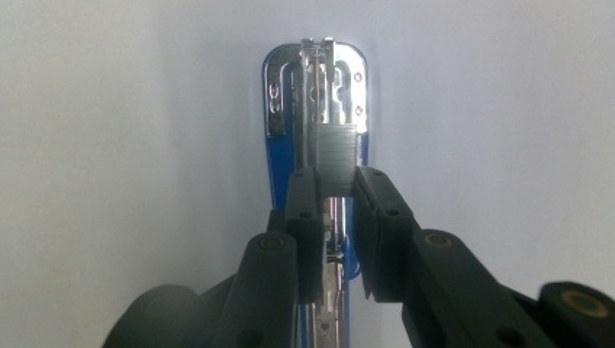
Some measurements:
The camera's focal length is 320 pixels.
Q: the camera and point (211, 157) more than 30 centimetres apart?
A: nope
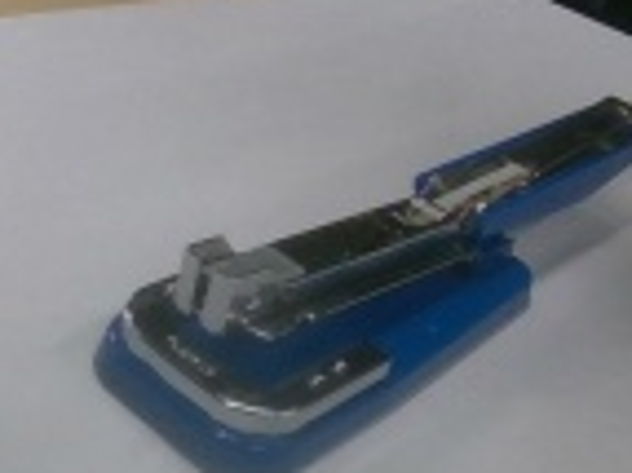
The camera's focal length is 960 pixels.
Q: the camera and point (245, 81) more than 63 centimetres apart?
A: nope
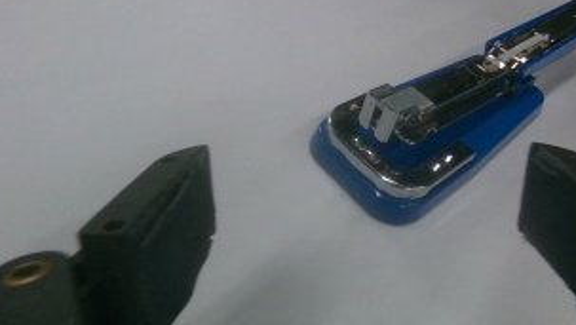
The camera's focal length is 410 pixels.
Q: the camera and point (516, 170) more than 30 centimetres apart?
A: nope
